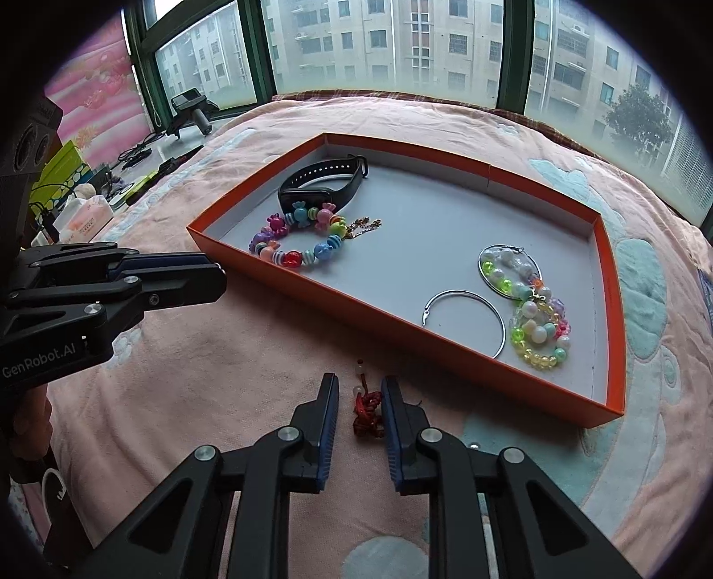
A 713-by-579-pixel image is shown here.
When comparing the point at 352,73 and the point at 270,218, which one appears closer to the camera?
the point at 270,218

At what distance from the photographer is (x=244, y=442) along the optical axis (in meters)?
0.113

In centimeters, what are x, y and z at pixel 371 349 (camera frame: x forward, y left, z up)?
(13.9, -0.7, -2.1)

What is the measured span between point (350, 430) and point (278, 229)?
152 millimetres

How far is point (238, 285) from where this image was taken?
0.172 meters

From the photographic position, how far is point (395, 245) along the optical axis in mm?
183

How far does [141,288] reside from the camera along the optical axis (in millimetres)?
86

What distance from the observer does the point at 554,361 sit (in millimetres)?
121

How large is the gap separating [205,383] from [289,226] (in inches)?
5.22

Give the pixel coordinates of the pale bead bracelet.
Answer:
[534, 320]

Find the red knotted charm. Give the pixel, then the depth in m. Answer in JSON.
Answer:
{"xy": [367, 411], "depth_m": 0.117}

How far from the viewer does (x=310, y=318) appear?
0.153 meters

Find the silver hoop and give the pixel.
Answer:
(463, 320)

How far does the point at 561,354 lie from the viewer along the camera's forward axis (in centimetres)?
12.1

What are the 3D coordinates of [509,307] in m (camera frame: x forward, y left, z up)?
(0.148, -0.092, 0.001)

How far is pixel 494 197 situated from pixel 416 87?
1.398ft

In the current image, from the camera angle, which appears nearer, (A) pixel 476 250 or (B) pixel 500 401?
(B) pixel 500 401

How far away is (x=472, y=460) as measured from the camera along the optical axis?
0.222ft

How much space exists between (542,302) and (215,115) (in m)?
0.992

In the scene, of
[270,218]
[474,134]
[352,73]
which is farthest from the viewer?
[352,73]
